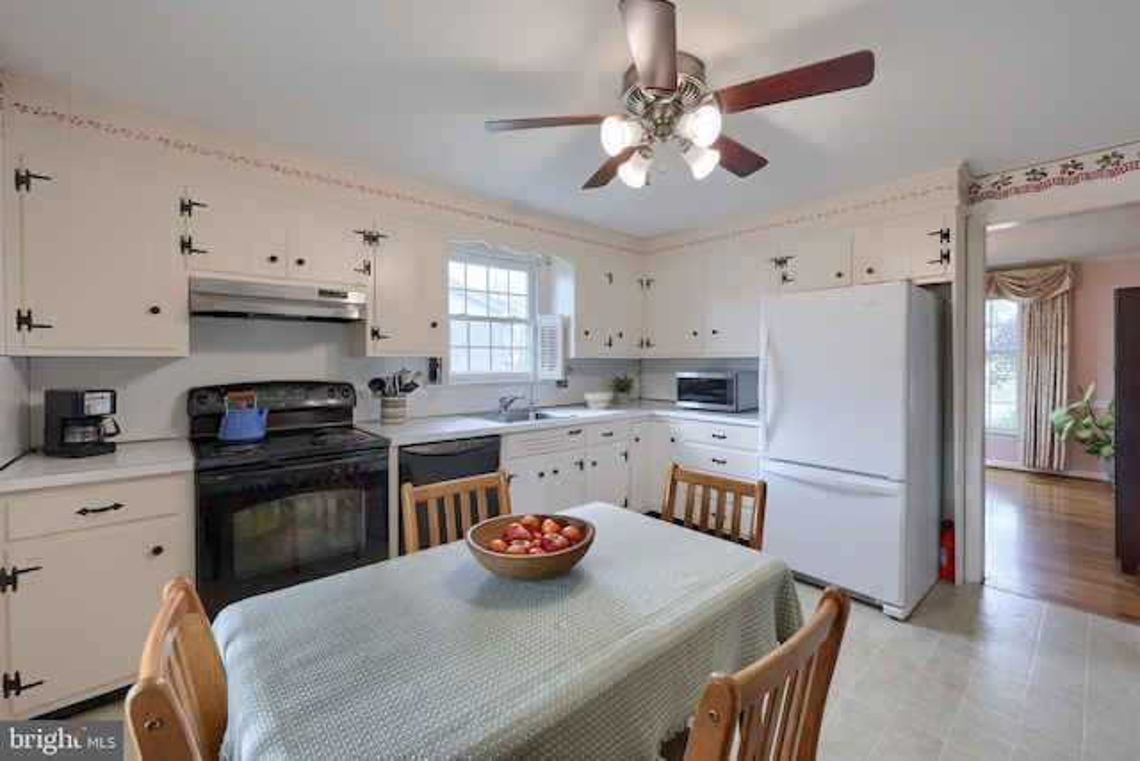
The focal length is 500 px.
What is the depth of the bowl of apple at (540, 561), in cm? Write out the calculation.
Opposite edges: (464, 540), (595, 537)
True size: about 33.8 cm
Apparent size = sqrt((595 - 464)^2 + (540 - 537)^2) = 131 px
Depth = focal length * true size / apparent size = 500 * 33.8 / 131 = 129.0 cm
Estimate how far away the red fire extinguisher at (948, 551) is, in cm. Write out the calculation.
Opposite edges: (947, 520), (947, 582)
True size: about 36.3 cm
Apparent size = 582 - 520 = 62 px
Depth = focal length * true size / apparent size = 500 * 36.3 / 62 = 292.7 cm
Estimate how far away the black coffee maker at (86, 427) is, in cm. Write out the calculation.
Opposite edges: (43, 428), (120, 428)
True size: about 30.0 cm
Apparent size = 120 - 43 = 77 px
Depth = focal length * true size / apparent size = 500 * 30.0 / 77 = 194.8 cm
